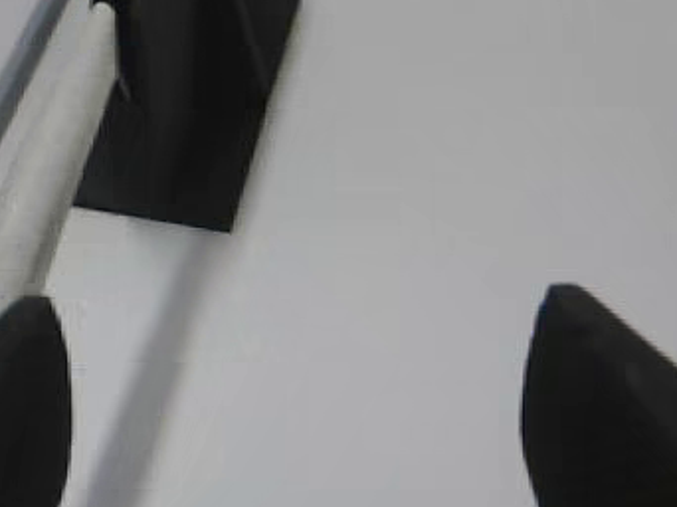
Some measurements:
Along the gripper's pointing direction, the stand seen at <181, 26> lies ahead of the fingertips by 27.2 cm.
From the hand's current position, the knife handle seen at <36, 195> is to the left.
Relative to the jaws, the side-to-side position of the stand seen at <181, 26> is 4.3 cm left.
Counting only the direction the gripper points, the knife handle seen at <36, 195> is ahead of the jaw tips by 14.5 cm.
